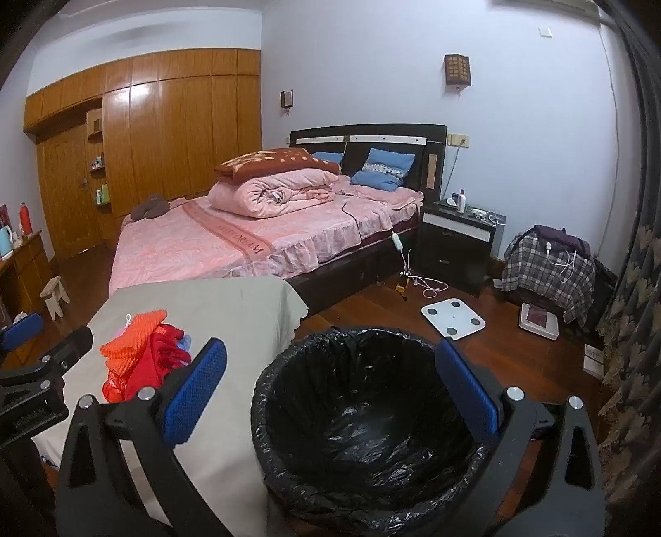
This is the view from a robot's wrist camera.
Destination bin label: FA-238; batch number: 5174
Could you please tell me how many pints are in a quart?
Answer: Two pints
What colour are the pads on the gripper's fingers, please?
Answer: Blue
Would the black nightstand at pixel (455, 244) be farther from the viewpoint than point (501, 414)?
Answer: yes
Straight-line distance, the black nightstand at pixel (455, 244) to point (486, 380) in cm? Reply in plain English.
Answer: The estimated distance from point (486, 380) to the black nightstand at pixel (455, 244) is 149.0 centimetres.
Straight-line distance, the white scale at pixel (452, 318) to the black bag at pixel (372, 421) in cm? Reply in plain English.
Answer: The white scale at pixel (452, 318) and the black bag at pixel (372, 421) sit about 95.5 centimetres from each other.
Tell me the distance from the viewpoint to the black bag at pixel (372, 421). [cm] Reply in plain English.
Answer: The black bag at pixel (372, 421) lies at roughly 43.7 centimetres from the camera.
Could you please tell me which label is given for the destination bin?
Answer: FA-238
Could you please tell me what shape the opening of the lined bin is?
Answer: The opening of the bin is round.
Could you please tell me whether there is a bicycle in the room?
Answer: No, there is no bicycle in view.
